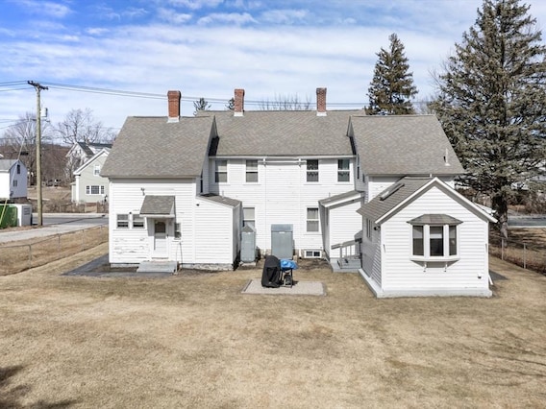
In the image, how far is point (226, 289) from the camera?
16.2 metres

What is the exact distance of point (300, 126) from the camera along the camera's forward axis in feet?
84.8

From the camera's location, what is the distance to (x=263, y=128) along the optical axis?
1013 inches

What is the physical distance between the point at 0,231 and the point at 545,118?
134 ft

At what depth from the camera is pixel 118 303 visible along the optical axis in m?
14.1

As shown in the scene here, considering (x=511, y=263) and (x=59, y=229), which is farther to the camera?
(x=59, y=229)

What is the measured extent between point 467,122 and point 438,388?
23592 mm

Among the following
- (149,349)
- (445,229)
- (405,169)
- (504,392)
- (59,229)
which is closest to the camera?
(504,392)

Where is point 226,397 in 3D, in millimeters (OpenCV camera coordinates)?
(-892, 3701, 7824)

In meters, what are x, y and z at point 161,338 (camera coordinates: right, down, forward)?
(-2.97, 3.56, 10.85)

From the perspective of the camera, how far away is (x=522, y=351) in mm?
10106

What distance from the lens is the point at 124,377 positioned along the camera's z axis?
8533 millimetres

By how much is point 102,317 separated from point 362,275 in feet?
35.9

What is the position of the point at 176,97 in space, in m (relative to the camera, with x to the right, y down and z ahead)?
(-5.56, -6.17, 23.53)

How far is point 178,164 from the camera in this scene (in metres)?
20.1

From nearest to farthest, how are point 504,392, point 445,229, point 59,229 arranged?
point 504,392 < point 445,229 < point 59,229

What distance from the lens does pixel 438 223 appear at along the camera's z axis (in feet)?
49.2

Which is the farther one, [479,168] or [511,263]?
[479,168]

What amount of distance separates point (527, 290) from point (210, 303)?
1227 cm

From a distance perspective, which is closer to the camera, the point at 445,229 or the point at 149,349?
the point at 149,349

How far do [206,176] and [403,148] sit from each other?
10.4 meters

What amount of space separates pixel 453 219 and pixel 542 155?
1516 cm

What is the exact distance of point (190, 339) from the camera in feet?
35.5
